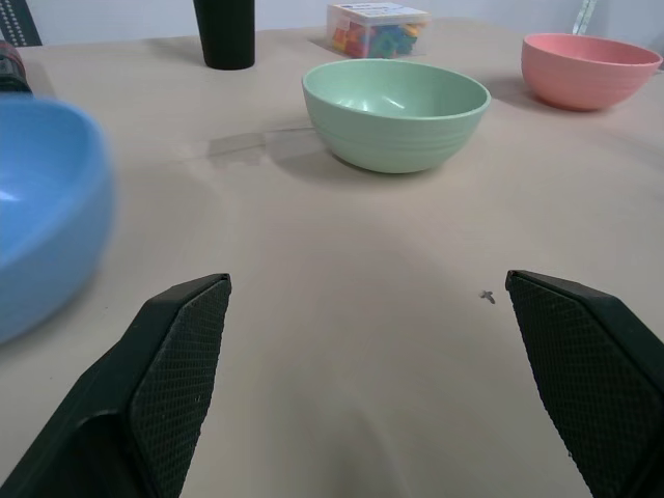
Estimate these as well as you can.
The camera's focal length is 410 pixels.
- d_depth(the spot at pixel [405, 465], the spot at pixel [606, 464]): 7.3 cm
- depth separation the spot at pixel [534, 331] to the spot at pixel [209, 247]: 13.9 cm
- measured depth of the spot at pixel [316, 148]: 33.4 cm
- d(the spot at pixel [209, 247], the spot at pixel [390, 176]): 14.2 cm
